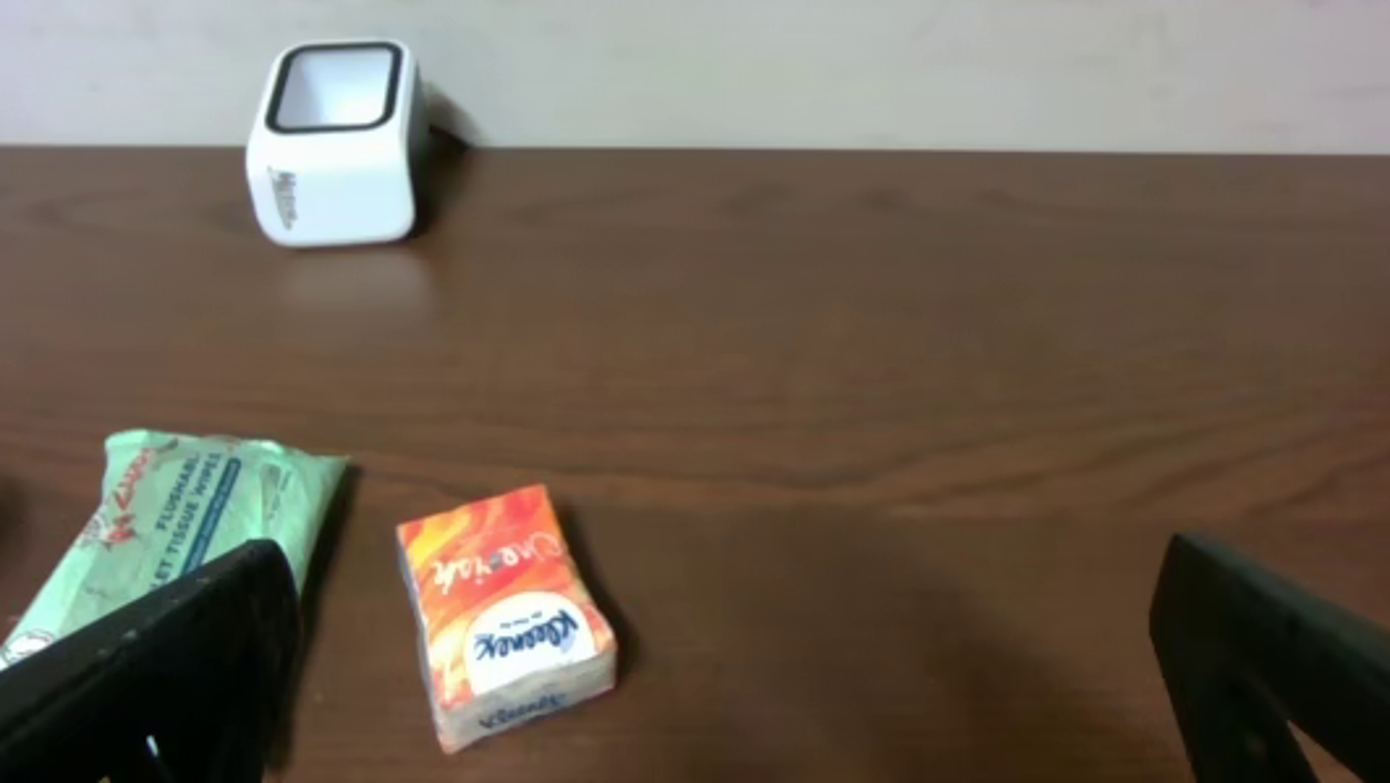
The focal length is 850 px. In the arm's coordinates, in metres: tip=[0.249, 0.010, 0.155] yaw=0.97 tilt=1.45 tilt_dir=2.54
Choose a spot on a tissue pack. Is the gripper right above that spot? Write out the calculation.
Tissue pack: at (506, 616)
Going straight down, the gripper lands: below the picture
Gap right in the picture ≈ -0.063 m
Gap up in the picture ≈ 0.100 m
Picture right, in the arm's axes = (cos(yaw), sin(yaw)) = (cos(0.97), sin(0.97)) = (0.565, 0.825)
Picture up, in the arm's axes = (-sin(yaw), cos(yaw)) = (-0.825, 0.565)
Move = gap right * picture right + gap up * picture up = -0.063 * (0.565, 0.825) + 0.100 * (-0.825, 0.565) = (-0.118, 0.005) m
Target = tip + move = (0.249, 0.010) + (-0.118, 0.005) = (0.131, 0.015) m
Distance to move = sqrt((-0.118)^2 + 0.005^2) = 0.118 m
Lined up (within 0.02 m)? 0.118 >= 0.02, so no
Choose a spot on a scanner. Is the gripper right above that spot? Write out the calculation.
Scanner: at (336, 140)
Going straight down, the gripper lands: below the picture
Gap right in the picture ≈ -0.208 m
Gap up in the picture ≈ 0.372 m
Picture right, in the arm's axes = (cos(yaw), sin(yaw)) = (cos(0.97), sin(0.97)) = (0.565, 0.825)
Picture up, in the arm's axes = (-sin(yaw), cos(yaw)) = (-0.825, 0.565)
Move = gap right * picture right + gap up * picture up = -0.208 * (0.565, 0.825) + 0.372 * (-0.825, 0.565) = (-0.424, 0.039) m
Target = tip + move = (0.249, 0.010) + (-0.424, 0.039) = (-0.175, 0.049) m
Distance to move = sqrt((-0.424)^2 + 0.039^2) = 0.426 m
Lined up (within 0.02 m)? 0.426 >= 0.02, so no
